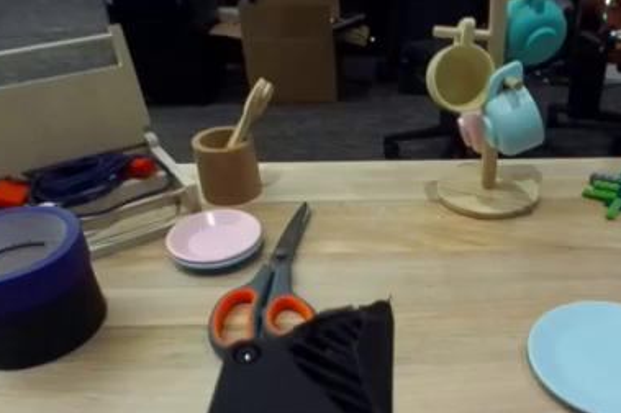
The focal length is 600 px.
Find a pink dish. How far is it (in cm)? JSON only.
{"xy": [213, 235], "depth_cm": 52.6}
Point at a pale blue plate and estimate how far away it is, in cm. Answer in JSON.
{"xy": [603, 363], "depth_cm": 40.6}
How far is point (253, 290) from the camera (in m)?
0.46
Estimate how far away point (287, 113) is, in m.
3.03
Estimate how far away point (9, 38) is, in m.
3.24
